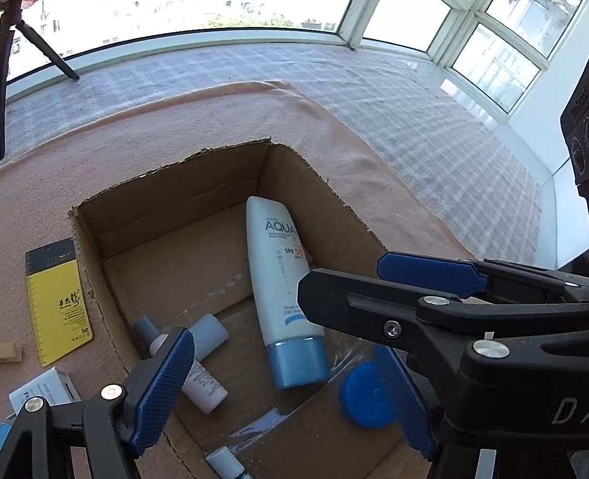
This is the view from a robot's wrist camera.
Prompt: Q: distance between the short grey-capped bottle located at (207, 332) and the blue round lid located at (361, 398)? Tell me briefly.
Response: Approximately 11.3cm.

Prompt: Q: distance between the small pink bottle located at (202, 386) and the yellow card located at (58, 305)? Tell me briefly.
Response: Approximately 12.8cm.

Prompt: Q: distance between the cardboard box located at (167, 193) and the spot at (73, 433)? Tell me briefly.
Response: Approximately 17.2cm.

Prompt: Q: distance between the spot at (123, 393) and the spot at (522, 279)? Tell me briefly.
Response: Approximately 15.8cm.

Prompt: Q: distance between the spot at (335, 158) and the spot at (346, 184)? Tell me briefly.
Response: Approximately 4.5cm.

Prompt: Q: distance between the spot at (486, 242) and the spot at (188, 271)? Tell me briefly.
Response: Approximately 40.0cm.

